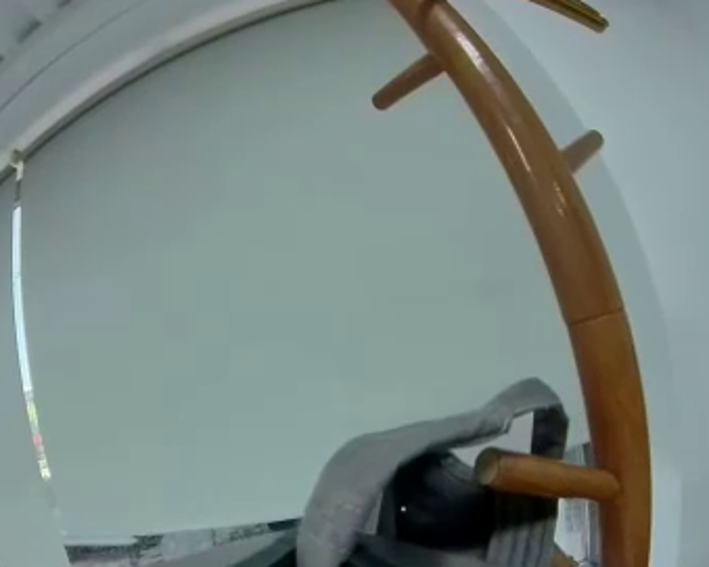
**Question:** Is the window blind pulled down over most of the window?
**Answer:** Yes, the blind covers most of the window.

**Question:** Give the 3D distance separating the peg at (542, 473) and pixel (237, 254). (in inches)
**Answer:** approx. 31.1 inches

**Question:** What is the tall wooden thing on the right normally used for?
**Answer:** It is normally used for hanging up coats, hats and bags.

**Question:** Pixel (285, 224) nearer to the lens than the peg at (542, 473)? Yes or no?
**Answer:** no

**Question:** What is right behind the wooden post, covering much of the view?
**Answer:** A pale, plain window blind.

